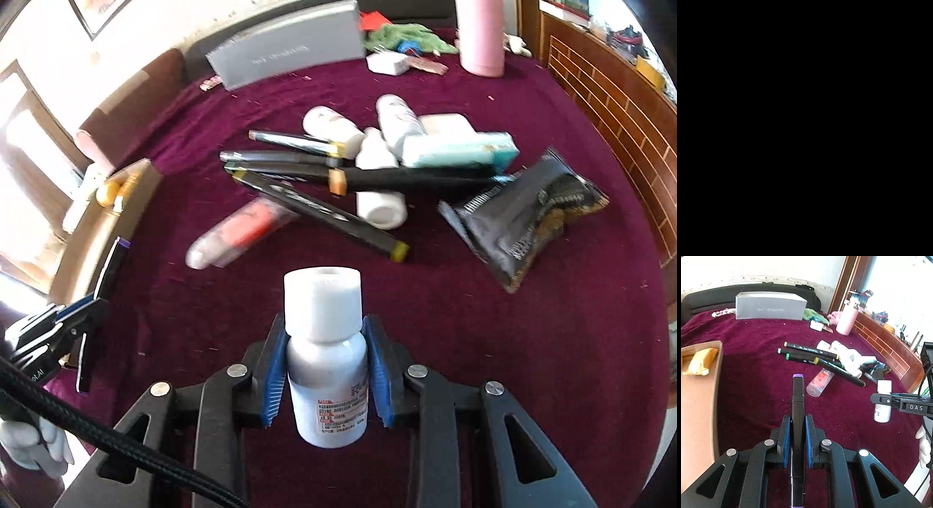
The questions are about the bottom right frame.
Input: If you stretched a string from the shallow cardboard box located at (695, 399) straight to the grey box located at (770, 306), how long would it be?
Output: approx. 0.417 m
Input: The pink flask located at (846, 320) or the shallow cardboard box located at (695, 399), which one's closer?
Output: the shallow cardboard box
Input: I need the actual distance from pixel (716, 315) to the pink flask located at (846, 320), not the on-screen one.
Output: approx. 0.592 m
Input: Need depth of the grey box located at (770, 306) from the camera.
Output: approx. 0.400 m
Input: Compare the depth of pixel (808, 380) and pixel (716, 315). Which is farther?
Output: pixel (716, 315)
